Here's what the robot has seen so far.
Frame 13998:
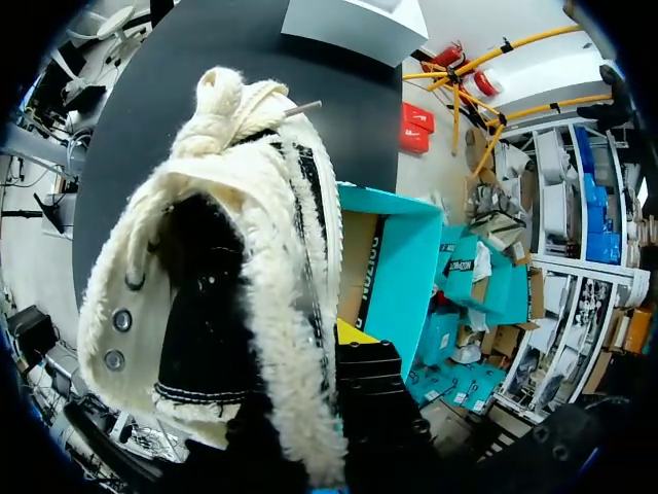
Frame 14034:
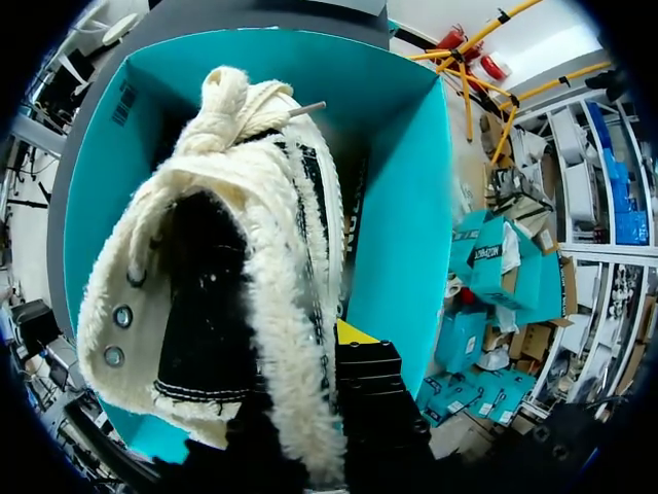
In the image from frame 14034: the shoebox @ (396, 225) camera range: 18.2 cm
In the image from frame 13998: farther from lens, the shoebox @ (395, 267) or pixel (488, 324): pixel (488, 324)
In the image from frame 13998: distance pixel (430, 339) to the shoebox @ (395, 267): 121.4 cm
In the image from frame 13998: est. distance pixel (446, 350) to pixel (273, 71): 176.0 cm
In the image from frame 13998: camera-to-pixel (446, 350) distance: 128.7 cm
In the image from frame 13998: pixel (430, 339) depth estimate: 123.4 cm
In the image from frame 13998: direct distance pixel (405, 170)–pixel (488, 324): 118.0 cm
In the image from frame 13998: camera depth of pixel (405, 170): 127.1 cm
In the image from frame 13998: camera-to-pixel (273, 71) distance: 31.1 cm
